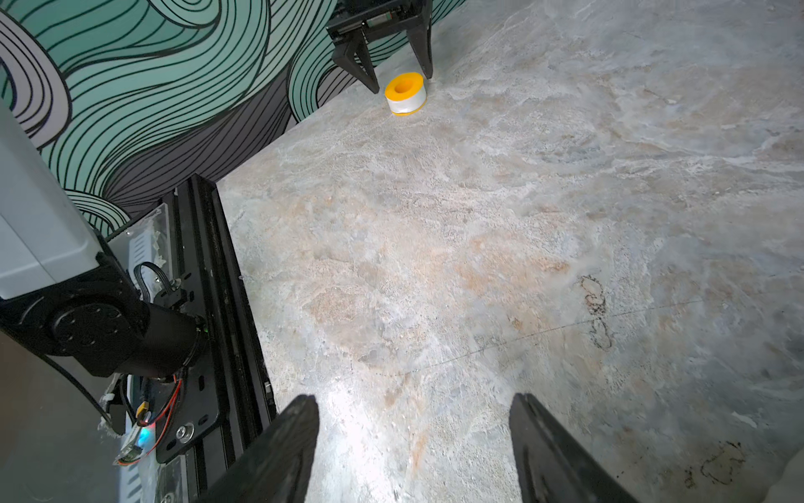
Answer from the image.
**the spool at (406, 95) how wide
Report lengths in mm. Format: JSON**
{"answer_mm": 56}

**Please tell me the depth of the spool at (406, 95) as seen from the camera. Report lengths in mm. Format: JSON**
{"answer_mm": 392}

